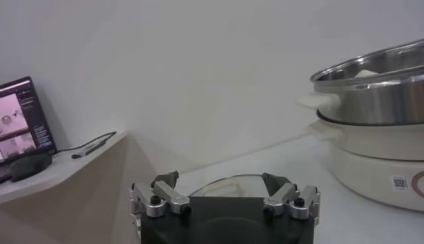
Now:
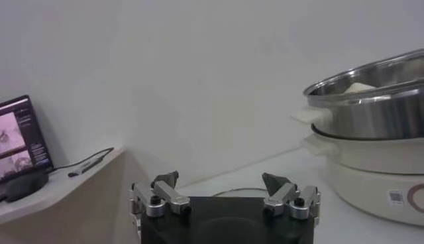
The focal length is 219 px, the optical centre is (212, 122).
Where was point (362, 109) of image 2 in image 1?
[371, 94]
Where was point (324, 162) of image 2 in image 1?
[326, 151]
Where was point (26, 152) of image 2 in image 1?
[28, 134]
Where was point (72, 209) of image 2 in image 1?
[75, 191]
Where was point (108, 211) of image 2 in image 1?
[110, 194]
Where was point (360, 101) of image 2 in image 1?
[368, 86]
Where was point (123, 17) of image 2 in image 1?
out of view
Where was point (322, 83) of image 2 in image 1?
[330, 70]
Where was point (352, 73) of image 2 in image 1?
[360, 61]
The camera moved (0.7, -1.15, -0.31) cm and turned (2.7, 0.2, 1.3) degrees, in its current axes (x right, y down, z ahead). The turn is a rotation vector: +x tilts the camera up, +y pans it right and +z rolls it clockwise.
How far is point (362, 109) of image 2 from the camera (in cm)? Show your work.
Match in image 1: (371, 94)
Lens distortion: small
With the camera's turn undone = (371, 94) rotated by (-2.7, -0.2, -1.3) degrees = (368, 101)
Shift in y = 101 - 109 = -8 px, too small to triangulate
Depth by eye ≈ 30.6 cm
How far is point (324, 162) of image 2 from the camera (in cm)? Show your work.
Match in image 1: (326, 151)
Lens distortion: small
With the camera's turn undone = (326, 151) rotated by (-2.7, -0.2, -1.3) degrees = (327, 159)
Shift in x = 327 - 324 = 3 px, too small to triangulate
Depth by eye ≈ 60.0 cm
